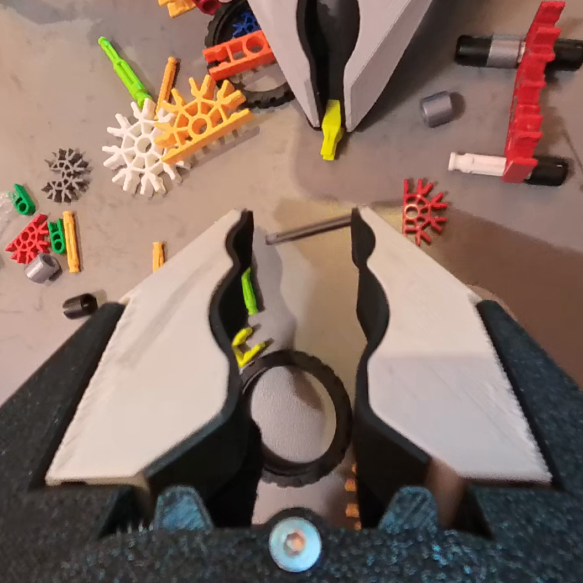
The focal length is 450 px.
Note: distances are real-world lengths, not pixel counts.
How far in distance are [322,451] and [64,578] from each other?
0.379 feet

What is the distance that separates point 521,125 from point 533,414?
0.090m

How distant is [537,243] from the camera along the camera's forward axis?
0.459ft

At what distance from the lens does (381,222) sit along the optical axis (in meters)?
0.120

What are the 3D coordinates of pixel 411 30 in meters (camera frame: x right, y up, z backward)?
(0.034, 0.074, -0.118)

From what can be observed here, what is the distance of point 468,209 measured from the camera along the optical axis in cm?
14.6

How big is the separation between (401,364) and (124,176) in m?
0.142

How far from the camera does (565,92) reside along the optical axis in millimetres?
137

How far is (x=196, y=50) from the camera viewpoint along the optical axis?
6.81 inches

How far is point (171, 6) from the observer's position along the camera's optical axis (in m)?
0.173

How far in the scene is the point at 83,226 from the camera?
0.611ft

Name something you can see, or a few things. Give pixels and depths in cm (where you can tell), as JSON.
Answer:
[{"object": "thin grey rod", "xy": [310, 229], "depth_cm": 16.0}, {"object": "black tyre", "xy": [298, 417], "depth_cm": 16.1}, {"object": "grey table", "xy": [491, 274], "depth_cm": 14.4}, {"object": "yellow clip", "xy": [246, 343]}, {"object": "white snowflake connector", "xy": [140, 147], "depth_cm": 17.5}, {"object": "orange connector", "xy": [201, 118], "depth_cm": 16.0}]

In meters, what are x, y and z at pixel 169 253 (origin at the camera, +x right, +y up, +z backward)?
(-0.047, 0.016, -0.175)

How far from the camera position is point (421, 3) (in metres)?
0.111
